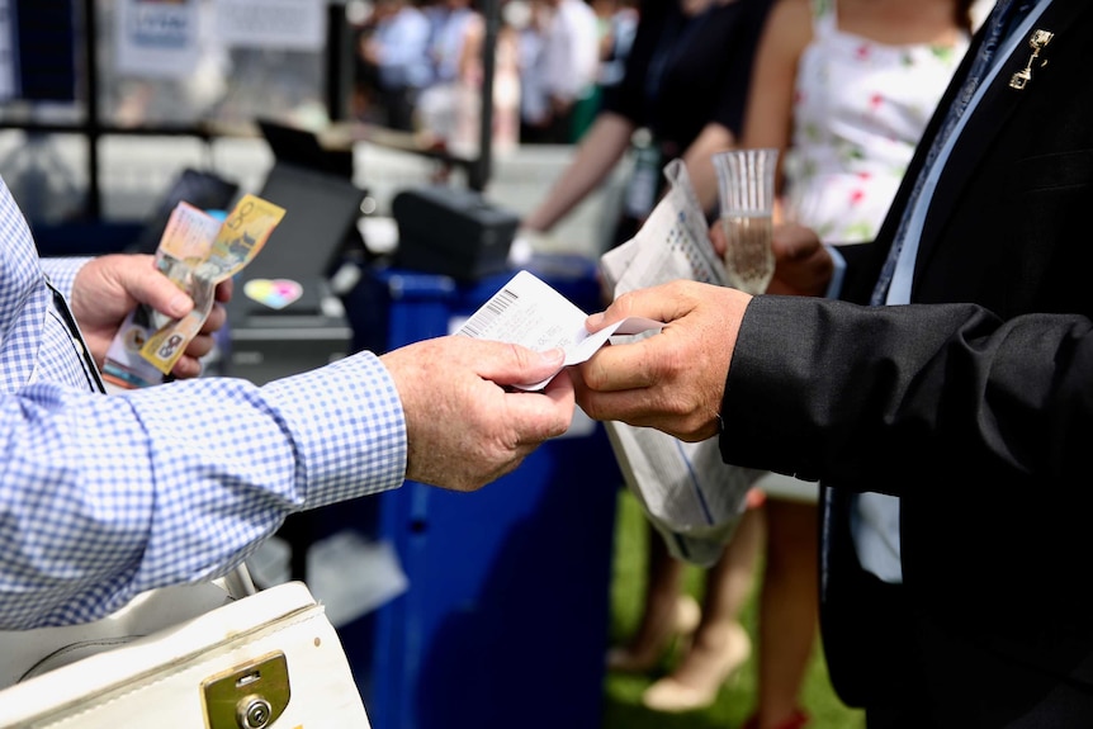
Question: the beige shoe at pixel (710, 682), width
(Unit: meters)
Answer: 0.07 m

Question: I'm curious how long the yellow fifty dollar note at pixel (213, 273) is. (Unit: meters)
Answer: 0.16 m

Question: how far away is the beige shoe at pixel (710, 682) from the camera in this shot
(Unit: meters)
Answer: 2.18 m

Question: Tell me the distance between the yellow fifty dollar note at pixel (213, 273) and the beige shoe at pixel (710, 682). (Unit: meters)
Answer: 1.10 m

